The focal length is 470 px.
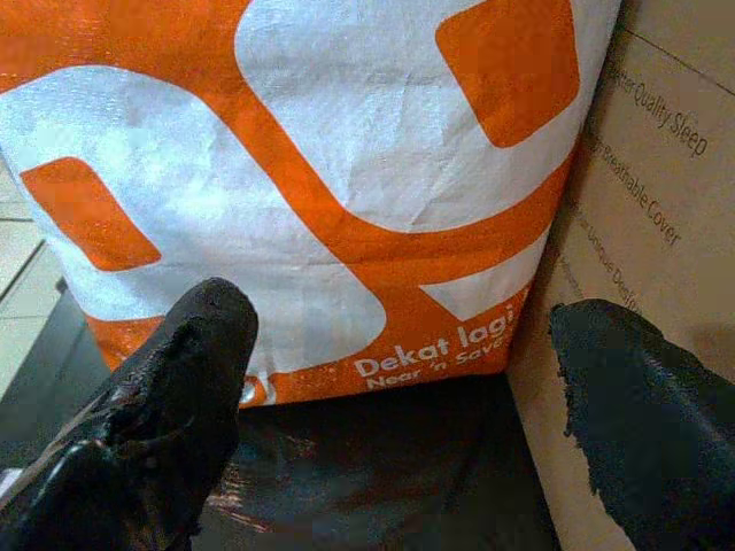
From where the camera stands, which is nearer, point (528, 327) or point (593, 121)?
point (593, 121)

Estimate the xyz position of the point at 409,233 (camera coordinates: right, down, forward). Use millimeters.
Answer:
(19, -17, 199)

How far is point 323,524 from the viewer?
267 mm

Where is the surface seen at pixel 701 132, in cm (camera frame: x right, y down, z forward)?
(9.8, -4.1, 13.4)

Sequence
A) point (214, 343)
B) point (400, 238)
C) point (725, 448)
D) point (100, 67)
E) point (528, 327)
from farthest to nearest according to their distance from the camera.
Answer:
1. point (528, 327)
2. point (400, 238)
3. point (100, 67)
4. point (214, 343)
5. point (725, 448)

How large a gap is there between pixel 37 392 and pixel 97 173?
0.241m

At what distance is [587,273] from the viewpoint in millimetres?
195

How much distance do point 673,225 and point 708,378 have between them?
0.316 feet

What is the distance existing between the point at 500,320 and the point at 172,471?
8.48 inches

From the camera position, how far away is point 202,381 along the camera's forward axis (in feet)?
0.239

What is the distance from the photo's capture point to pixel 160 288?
213 millimetres

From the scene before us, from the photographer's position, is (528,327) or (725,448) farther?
(528,327)

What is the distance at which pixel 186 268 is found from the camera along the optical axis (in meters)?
0.203

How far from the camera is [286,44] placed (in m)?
0.146

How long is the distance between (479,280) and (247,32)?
14.8 cm

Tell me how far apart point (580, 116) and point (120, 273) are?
0.209 m

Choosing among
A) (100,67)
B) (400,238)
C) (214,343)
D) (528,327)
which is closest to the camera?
(214,343)

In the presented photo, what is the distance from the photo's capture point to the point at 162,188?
17.9 cm

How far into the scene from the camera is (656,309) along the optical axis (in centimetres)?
15.3

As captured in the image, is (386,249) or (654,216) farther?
(386,249)

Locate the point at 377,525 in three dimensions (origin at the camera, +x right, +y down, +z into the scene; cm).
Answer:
(0.6, 14.5, 26.5)

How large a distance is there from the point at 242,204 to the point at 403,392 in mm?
188

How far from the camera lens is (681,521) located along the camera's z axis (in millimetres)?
64
